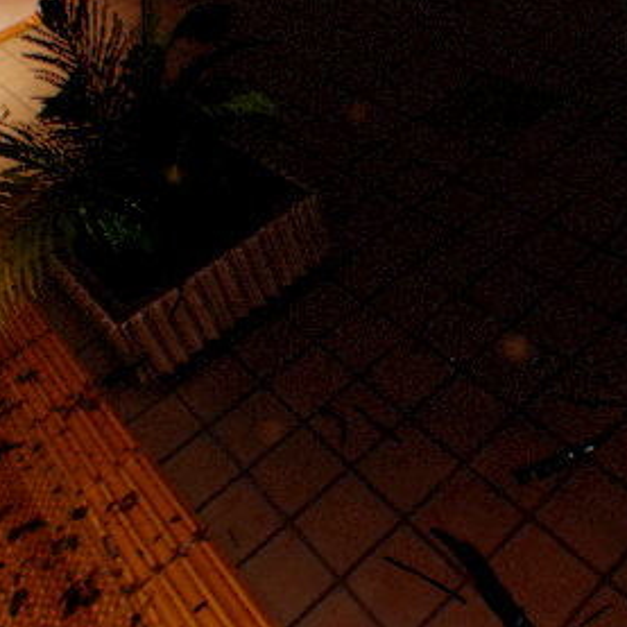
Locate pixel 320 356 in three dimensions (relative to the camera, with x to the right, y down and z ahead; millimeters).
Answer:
(31, 171, 3123)

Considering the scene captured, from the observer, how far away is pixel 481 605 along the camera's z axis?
2.30m

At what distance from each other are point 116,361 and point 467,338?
1604mm

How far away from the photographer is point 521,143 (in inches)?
149

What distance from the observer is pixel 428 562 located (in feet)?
7.95

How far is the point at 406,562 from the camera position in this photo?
8.01 ft

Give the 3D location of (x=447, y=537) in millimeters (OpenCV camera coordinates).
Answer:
(442, 728, 2464)

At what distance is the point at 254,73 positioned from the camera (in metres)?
5.05

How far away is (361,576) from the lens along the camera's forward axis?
2450 millimetres

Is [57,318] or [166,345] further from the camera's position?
[57,318]

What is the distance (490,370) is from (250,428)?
979 millimetres

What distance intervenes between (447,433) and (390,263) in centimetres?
97

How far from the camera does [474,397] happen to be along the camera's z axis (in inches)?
110

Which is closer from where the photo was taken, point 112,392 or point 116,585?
point 116,585

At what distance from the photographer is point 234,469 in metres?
2.85

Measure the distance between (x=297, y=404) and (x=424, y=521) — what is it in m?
0.72

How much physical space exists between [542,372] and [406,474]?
663 millimetres

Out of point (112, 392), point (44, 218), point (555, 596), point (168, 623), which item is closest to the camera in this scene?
point (555, 596)

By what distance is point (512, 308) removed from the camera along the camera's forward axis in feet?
9.98

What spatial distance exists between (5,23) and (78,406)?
546 cm

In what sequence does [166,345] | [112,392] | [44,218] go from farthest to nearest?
[112,392] → [166,345] → [44,218]

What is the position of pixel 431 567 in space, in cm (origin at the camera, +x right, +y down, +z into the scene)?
(38, 80, 241)

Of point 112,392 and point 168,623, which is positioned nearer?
point 168,623
